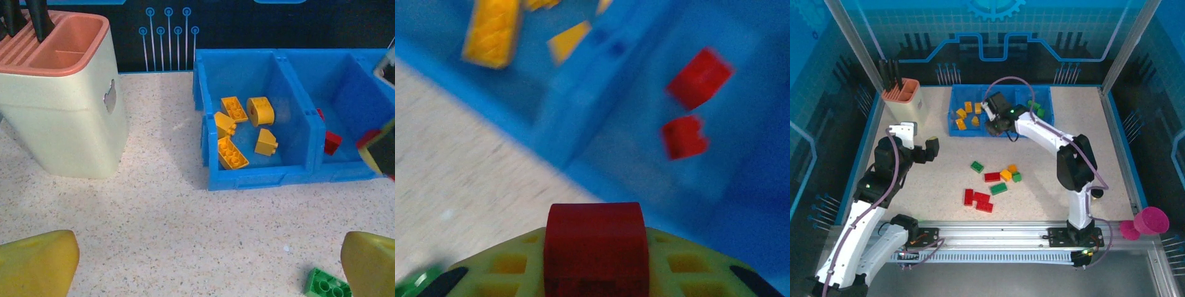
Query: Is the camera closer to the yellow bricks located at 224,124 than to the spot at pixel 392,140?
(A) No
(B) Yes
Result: (A)
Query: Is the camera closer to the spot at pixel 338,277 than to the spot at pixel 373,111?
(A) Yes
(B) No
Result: (A)
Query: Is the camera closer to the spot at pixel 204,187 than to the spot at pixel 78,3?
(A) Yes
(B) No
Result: (A)
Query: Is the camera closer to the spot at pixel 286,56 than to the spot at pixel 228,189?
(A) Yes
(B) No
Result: (B)
